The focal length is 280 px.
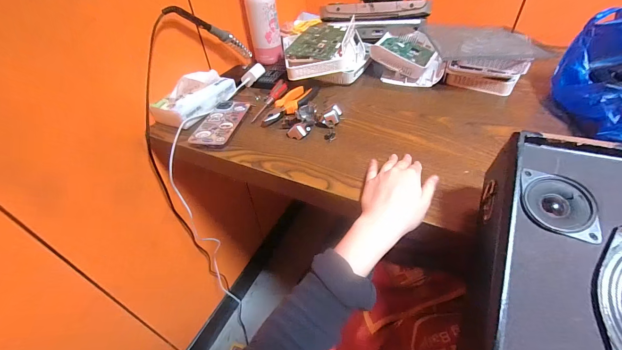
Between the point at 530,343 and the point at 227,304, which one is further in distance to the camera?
the point at 227,304

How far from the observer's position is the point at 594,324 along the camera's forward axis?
0.646ft

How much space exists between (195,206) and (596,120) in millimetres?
767

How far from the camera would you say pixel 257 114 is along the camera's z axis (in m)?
0.519

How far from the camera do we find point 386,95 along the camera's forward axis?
1.850 feet

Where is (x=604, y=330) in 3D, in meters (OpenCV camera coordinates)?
(0.204, 0.108, 0.193)

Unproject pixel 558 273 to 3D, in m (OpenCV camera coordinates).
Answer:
(0.194, 0.077, 0.216)

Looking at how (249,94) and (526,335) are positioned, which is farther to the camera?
(249,94)

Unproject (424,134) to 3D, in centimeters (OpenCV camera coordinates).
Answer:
(18.8, -6.7, 45.7)

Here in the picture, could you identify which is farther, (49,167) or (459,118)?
(459,118)

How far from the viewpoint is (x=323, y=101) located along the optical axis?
0.550 m

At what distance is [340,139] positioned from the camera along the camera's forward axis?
462 millimetres

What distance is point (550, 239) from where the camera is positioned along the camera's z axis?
226 millimetres

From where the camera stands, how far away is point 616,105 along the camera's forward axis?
0.392 metres

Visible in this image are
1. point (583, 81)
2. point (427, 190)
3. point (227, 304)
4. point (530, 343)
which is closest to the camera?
point (530, 343)

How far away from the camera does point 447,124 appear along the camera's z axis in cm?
47.3

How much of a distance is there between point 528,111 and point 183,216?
0.729 m

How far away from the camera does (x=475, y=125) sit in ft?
1.560

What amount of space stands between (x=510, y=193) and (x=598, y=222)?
64mm

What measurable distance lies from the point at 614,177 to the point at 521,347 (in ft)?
0.533

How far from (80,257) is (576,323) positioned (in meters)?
0.646

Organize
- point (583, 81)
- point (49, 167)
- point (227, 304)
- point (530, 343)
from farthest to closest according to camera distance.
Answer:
point (227, 304)
point (583, 81)
point (49, 167)
point (530, 343)

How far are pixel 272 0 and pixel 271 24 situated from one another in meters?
0.047
